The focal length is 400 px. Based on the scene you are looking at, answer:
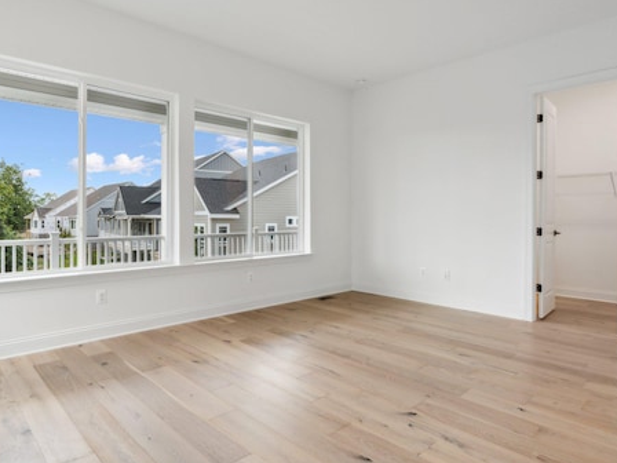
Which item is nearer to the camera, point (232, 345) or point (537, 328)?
point (232, 345)

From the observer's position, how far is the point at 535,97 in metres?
4.31

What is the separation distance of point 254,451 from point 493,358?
7.12 ft

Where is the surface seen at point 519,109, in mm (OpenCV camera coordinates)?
(2230, -1305, 4401)

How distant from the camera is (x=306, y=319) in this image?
14.1ft

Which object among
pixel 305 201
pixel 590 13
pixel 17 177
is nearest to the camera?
pixel 17 177

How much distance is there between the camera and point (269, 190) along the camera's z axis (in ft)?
16.5

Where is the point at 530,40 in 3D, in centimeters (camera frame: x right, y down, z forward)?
(228, -198, 427)

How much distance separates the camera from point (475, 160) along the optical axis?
474 centimetres

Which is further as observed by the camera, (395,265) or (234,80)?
(395,265)

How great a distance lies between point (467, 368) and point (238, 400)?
1.69m

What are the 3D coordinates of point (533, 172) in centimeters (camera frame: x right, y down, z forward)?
(232, -62, 434)

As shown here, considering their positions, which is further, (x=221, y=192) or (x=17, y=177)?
(x=221, y=192)

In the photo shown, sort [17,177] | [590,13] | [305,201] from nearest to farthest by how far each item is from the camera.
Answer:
[17,177]
[590,13]
[305,201]

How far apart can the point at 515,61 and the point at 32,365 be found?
532 cm

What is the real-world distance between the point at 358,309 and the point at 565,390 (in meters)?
2.32

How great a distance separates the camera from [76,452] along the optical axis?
5.85ft

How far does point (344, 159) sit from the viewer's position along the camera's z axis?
582 centimetres

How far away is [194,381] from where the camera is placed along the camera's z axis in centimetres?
263

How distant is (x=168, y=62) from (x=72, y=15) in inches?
35.1

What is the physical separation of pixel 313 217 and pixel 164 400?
11.2 ft

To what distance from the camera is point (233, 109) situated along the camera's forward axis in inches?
175

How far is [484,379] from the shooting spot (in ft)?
9.28
